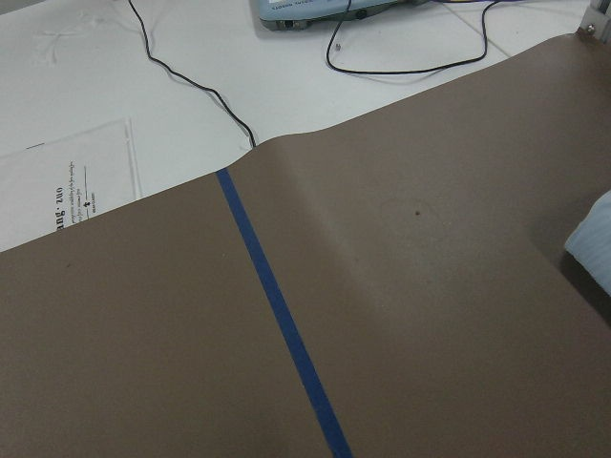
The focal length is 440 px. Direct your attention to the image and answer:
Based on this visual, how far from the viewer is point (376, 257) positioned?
0.31 m

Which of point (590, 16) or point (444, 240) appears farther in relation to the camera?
point (590, 16)

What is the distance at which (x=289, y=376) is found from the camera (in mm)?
271

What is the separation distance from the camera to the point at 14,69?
700 mm

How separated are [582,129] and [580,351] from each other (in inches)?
7.59

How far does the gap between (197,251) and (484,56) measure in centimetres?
48.4

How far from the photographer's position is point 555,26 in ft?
2.01

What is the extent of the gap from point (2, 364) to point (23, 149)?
386mm

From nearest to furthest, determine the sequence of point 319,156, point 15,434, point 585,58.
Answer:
point 15,434 < point 319,156 < point 585,58

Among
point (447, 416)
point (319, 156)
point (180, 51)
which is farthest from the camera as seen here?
point (180, 51)

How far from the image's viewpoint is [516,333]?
0.887ft

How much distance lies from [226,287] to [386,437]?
14.1cm

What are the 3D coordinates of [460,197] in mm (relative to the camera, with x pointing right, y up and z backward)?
(116, 25, -333)

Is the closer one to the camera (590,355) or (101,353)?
(590,355)

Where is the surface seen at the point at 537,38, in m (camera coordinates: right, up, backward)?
(0.316, 0.264, -0.603)

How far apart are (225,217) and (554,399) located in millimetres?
249

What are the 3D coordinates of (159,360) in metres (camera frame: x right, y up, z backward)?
(-0.094, -0.083, -0.287)

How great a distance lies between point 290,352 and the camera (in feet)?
0.92

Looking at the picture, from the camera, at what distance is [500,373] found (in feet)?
0.85

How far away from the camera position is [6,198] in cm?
53.2

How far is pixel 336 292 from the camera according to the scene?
0.30m

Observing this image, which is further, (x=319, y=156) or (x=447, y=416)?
(x=319, y=156)

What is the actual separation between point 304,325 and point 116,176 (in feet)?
1.17
